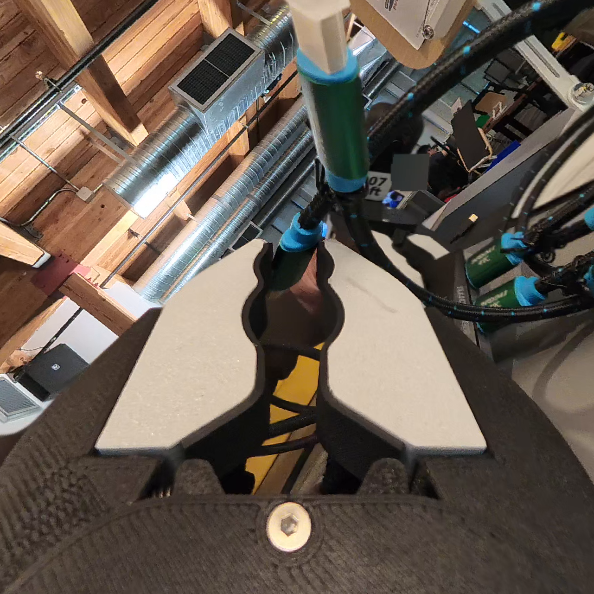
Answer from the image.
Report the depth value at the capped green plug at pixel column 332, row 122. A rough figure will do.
8 cm
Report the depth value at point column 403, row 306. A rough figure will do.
10 cm
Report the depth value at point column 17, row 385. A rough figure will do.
379 cm
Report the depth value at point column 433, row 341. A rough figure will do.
9 cm
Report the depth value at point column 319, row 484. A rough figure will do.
31 cm
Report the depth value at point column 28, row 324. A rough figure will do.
314 cm
